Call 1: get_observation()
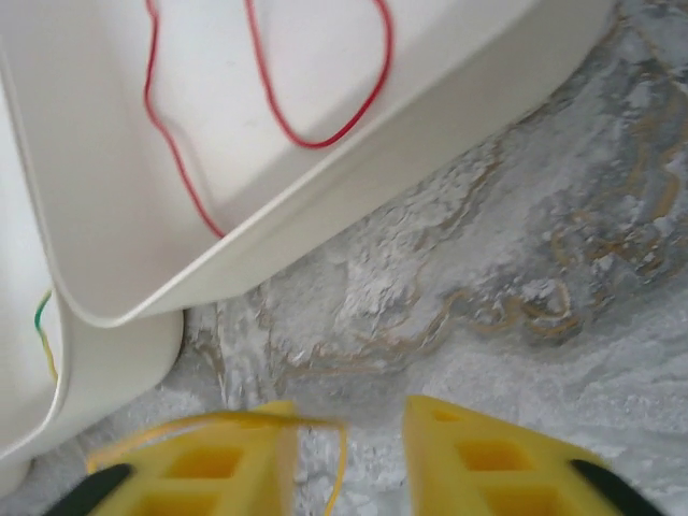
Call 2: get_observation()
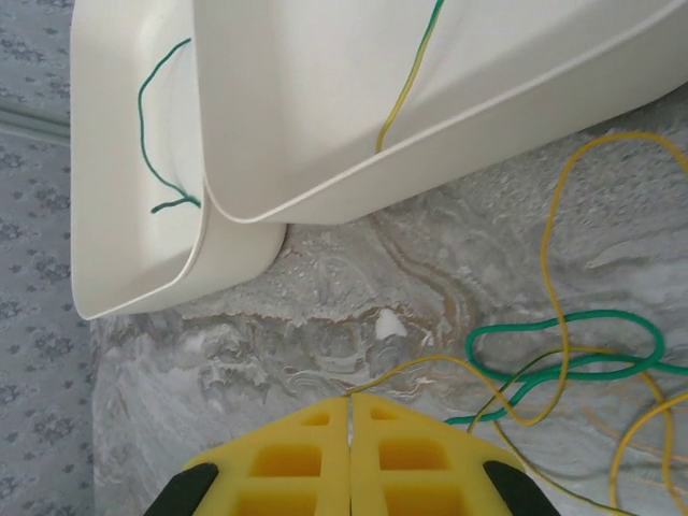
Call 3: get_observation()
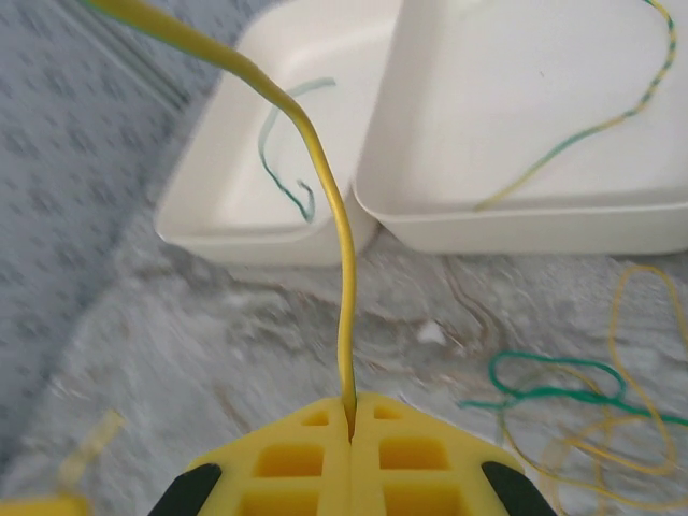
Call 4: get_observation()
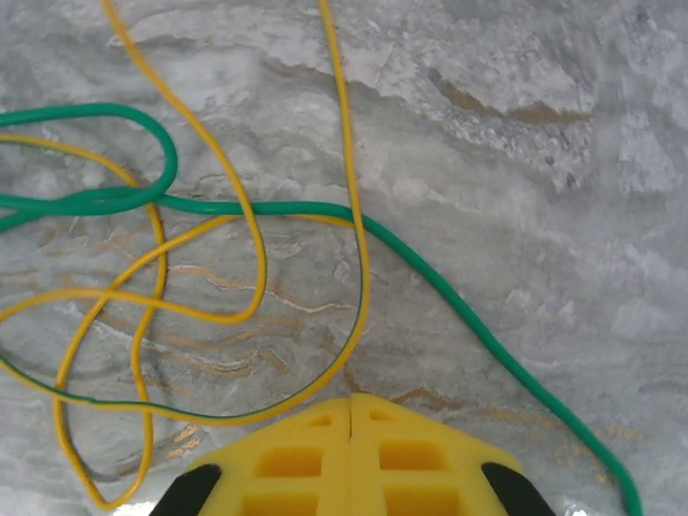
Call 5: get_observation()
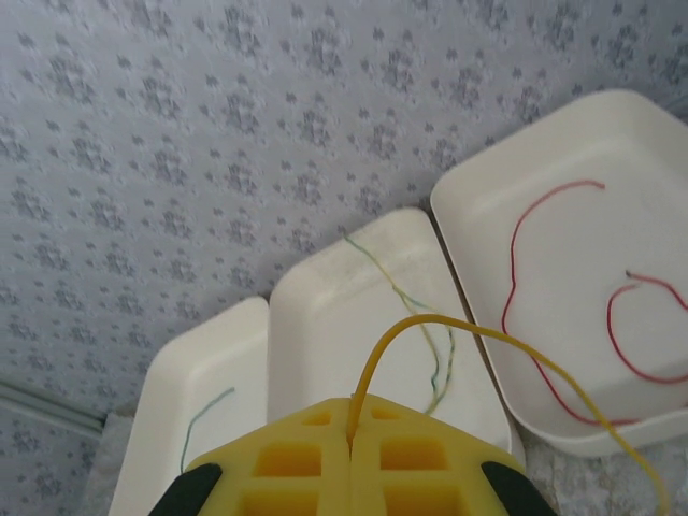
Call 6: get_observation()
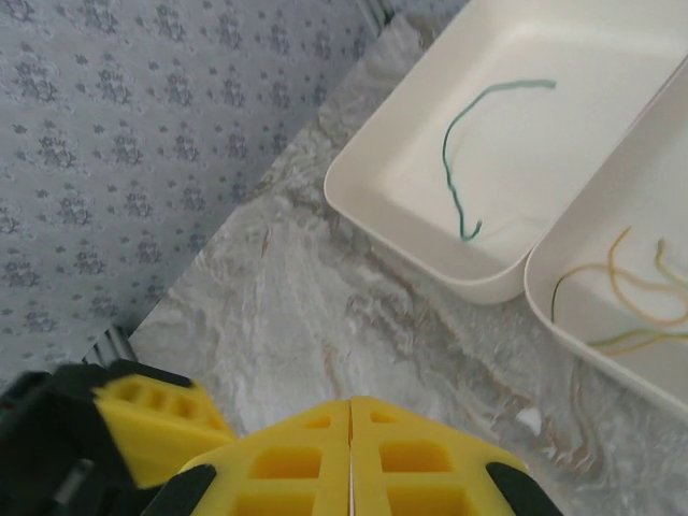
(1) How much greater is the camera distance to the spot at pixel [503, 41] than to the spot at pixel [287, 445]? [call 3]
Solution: approx. 355mm
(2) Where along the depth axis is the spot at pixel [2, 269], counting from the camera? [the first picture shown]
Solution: approx. 400mm
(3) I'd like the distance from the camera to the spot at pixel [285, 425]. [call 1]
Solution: approx. 78mm
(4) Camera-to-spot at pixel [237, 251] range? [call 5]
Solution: approx. 612mm
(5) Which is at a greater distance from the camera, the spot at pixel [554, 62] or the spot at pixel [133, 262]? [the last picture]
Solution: the spot at pixel [133, 262]
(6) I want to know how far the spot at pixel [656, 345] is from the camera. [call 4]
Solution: approx. 98mm
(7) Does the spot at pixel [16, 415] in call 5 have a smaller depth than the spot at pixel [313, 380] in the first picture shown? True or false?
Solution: false
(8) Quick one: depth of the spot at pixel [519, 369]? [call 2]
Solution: approx. 194mm
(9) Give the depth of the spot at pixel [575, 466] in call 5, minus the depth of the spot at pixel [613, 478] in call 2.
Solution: 189mm
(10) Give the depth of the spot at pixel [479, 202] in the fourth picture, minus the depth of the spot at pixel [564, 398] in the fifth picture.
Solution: -285mm
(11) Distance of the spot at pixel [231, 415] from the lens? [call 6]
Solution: approx. 498mm
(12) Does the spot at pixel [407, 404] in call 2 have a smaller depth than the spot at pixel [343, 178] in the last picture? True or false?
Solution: true
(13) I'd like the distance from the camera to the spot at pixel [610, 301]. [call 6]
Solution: approx. 351mm
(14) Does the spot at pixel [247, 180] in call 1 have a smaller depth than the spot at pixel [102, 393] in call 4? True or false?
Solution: false
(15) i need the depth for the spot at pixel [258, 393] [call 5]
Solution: approx. 613mm
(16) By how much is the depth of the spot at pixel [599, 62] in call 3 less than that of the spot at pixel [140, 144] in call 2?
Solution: 118mm
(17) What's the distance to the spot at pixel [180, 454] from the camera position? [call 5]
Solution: approx. 629mm
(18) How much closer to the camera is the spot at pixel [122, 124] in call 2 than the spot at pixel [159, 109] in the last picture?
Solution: 140mm
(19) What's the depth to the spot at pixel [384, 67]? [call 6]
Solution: approx. 661mm
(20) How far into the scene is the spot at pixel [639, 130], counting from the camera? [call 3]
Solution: approx. 314mm
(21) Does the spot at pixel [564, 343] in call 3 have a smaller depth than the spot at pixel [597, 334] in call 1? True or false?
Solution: false
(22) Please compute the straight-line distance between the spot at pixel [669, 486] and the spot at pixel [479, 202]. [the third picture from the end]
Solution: approx. 79mm
